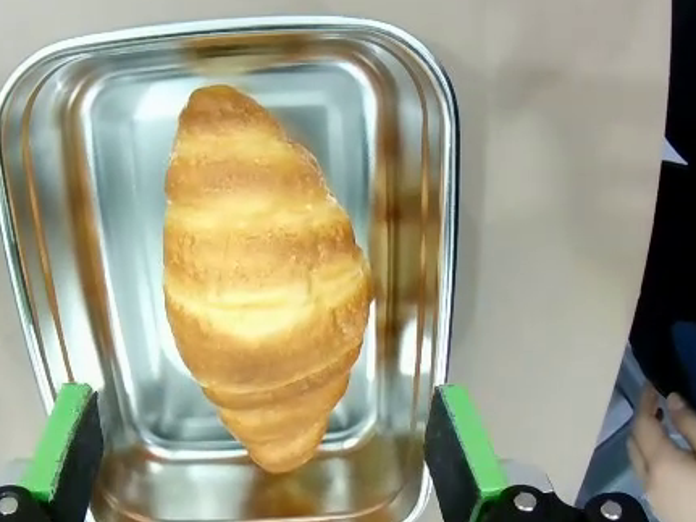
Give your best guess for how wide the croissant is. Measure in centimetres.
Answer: It measures about 7 cm.
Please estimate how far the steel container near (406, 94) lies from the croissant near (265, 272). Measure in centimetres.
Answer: My estimate is 7 cm.
